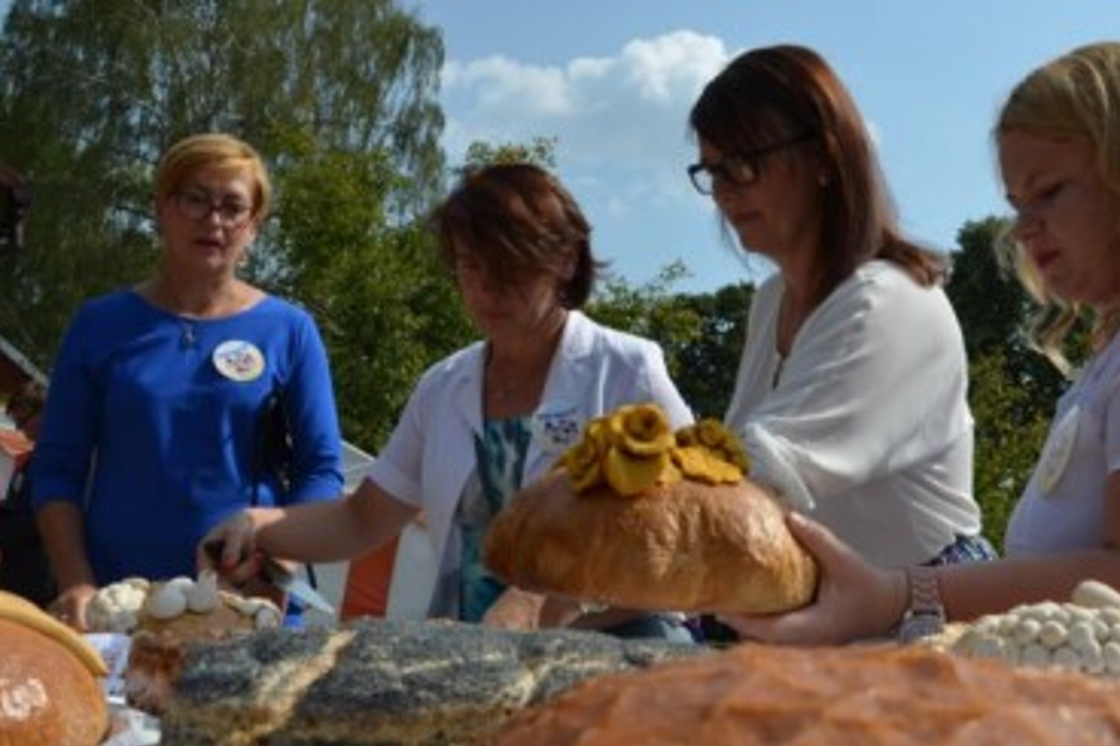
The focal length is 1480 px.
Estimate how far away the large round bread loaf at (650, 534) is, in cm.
173.5
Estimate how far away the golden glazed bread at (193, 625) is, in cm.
231.1
